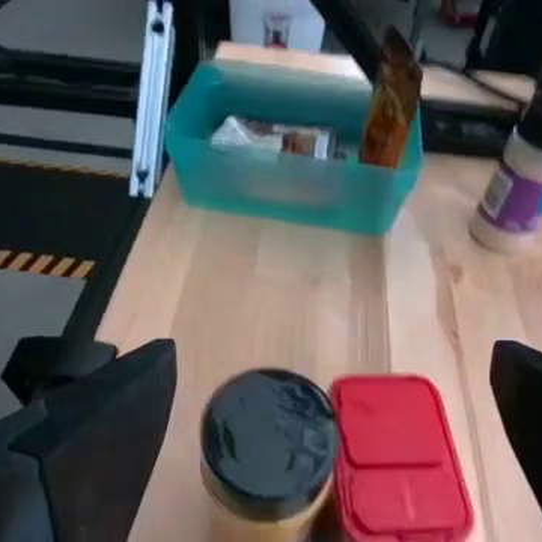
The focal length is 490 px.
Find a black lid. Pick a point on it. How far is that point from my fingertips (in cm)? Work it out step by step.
Where the fingertips would meet: at (335, 356), depth ≈ 10.9 cm
Black lid: at (270, 431), depth ≈ 15.2 cm
Forward = object depth - fingertip depth = 15.2 - 10.9 = 4.3 cm
Right of the fingertips ≈ -1.6 cm
Down from the fingertips ≈ 3.1 cm
Total distance = sqrt(forward^2 + right^2 + down^2) = sqrt(4.3^2 + (-1.6)^2 + 3.1^2) = 5.5 cm
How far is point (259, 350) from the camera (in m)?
0.303
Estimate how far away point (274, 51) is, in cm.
57.7
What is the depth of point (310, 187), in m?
0.354
